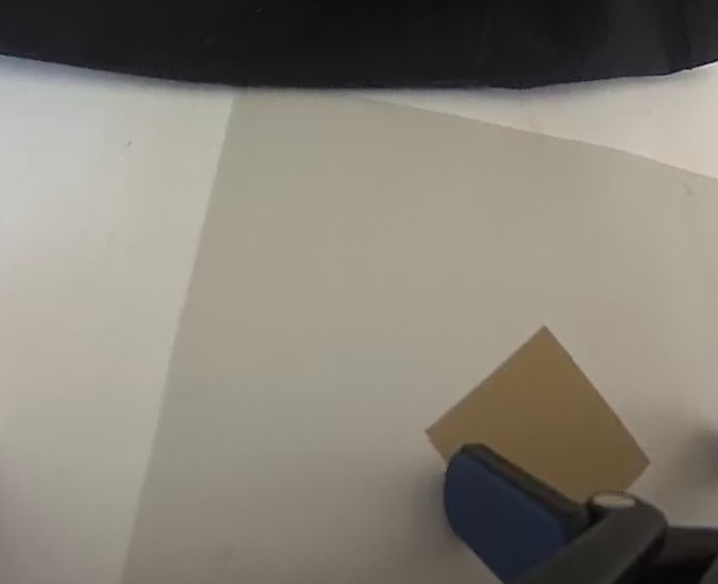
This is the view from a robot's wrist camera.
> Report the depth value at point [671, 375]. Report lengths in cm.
Depth: 18.4cm.
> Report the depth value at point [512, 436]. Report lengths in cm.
Depth: 16.8cm.
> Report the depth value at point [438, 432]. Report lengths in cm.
Depth: 16.5cm.
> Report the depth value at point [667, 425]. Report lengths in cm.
Depth: 17.7cm.
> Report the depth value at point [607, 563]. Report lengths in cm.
Depth: 8.5cm.
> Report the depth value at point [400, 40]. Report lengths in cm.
Depth: 20.0cm.
